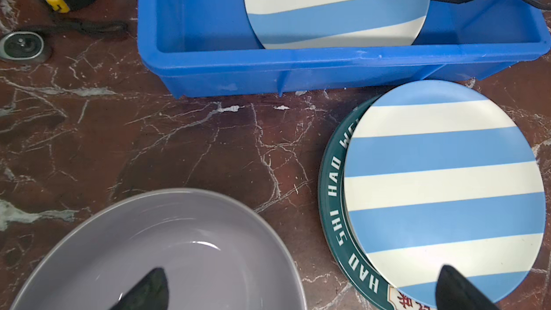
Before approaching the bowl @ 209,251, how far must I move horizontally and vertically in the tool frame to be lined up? left by 0.078 m, then down by 0.130 m
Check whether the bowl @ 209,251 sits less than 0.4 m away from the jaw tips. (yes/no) yes
